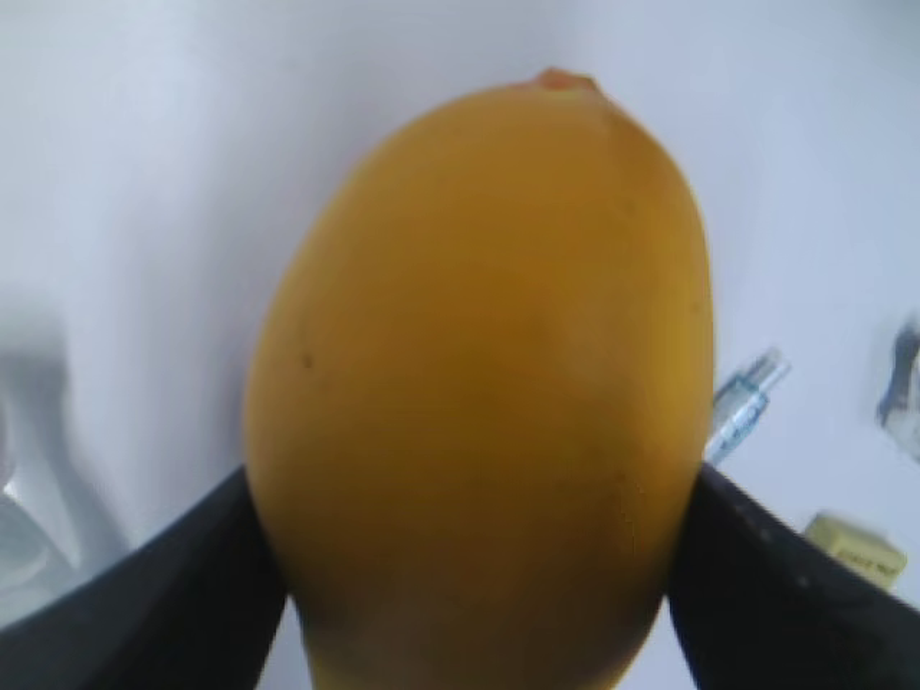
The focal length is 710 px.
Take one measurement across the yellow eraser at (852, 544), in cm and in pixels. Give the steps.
Real size ~ 3.6 cm
Endpoints: (813, 519), (898, 574)
Size in the image = sqrt((898 - 813)**2 + (574 - 519)**2) = 101 px
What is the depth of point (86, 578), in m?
0.188
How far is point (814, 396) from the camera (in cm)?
21.7
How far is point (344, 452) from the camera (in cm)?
8.2
